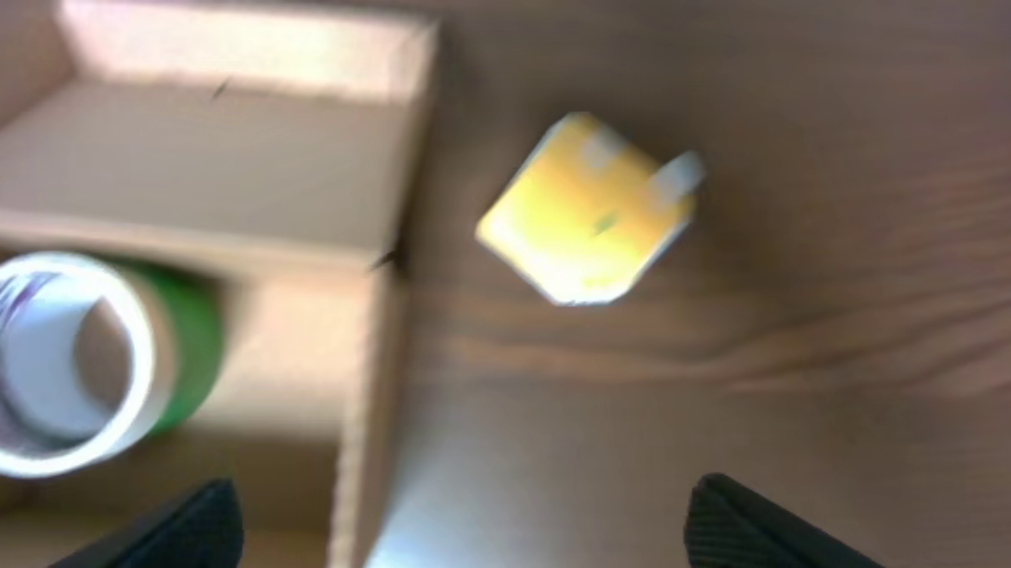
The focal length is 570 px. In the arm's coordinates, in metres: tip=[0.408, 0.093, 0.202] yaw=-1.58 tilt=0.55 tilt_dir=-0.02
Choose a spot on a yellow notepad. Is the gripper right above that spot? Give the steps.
Yellow notepad: pixel (591, 211)
Spot straight below the gripper: (460, 422)
Error right in the picture ~ 0.069 m
Error up in the picture ~ 0.111 m
Picture right, in the arm's axes = (cos(yaw), sin(yaw)) = (cos(-1.58), sin(-1.58)) = (-0.009, -1.000)
Picture up, in the arm's axes = (-sin(yaw), cos(yaw)) = (1.000, -0.009)
Move = error right * picture right + error up * picture up = 0.069 * (-0.009, -1.000) + 0.111 * (1.000, -0.009) = (0.110, -0.070) m
Goal = tip + move = (0.408, 0.093) + (0.110, -0.070) = (0.518, 0.023) m
Length of the move = sqrt(0.110**2 + (-0.070)**2) = 0.130 m
Lined up (within 0.02 m)? 0.130 >= 0.02, so no
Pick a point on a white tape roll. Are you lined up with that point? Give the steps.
White tape roll: pixel (30, 426)
Spot straight below the gripper: (460, 422)
Error right in the picture ~ -0.197 m
Error up in the picture ~ 0.001 m
Picture right, in the arm's axes = (cos(yaw), sin(yaw)) = (cos(-1.58), sin(-1.58)) = (-0.009, -1.000)
Picture up, in the arm's axes = (-sin(yaw), cos(yaw)) = (1.000, -0.009)
Move = error right * picture right + error up * picture up = -0.197 * (-0.009, -1.000) + 0.001 * (1.000, -0.009) = (0.003, 0.197) m
Goal = tip + move = (0.408, 0.093) + (0.003, 0.197) = (0.411, 0.290) m
Length of the move = sqrt(0.003**2 + 0.197**2) = 0.197 m
Lined up (within 0.02 m)? 0.197 >= 0.02, so no
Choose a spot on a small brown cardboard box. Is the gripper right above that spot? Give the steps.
Small brown cardboard box: pixel (183, 136)
Spot straight below the gripper: (460, 422)
Error right in the picture ~ -0.131 m
Error up in the picture ~ 0.137 m
Picture right, in the arm's axes = (cos(yaw), sin(yaw)) = (cos(-1.58), sin(-1.58)) = (-0.009, -1.000)
Picture up, in the arm's axes = (-sin(yaw), cos(yaw)) = (1.000, -0.009)
Move = error right * picture right + error up * picture up = -0.131 * (-0.009, -1.000) + 0.137 * (1.000, -0.009) = (0.138, 0.130) m
Goal = tip + move = (0.408, 0.093) + (0.138, 0.130) = (0.546, 0.223) m
Length of the move = sqrt(0.138**2 + 0.130**2) = 0.190 m
Lined up (within 0.02 m)? 0.190 >= 0.02, so no
